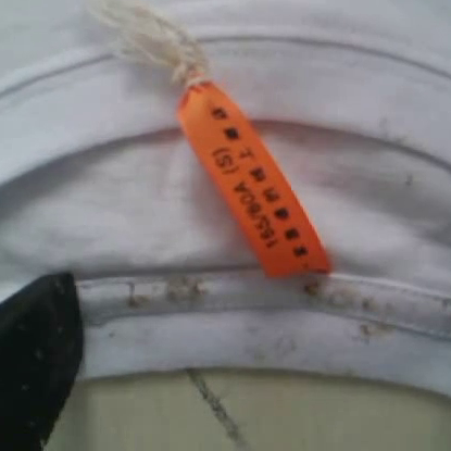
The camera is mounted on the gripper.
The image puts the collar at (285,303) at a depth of 11.7cm.
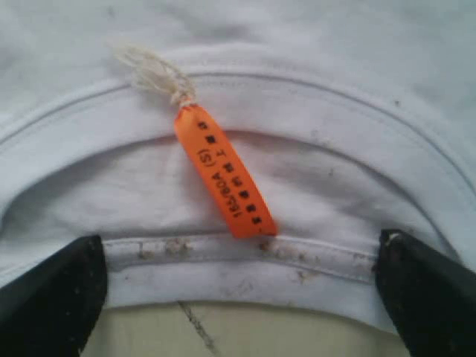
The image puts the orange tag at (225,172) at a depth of 10.2cm.
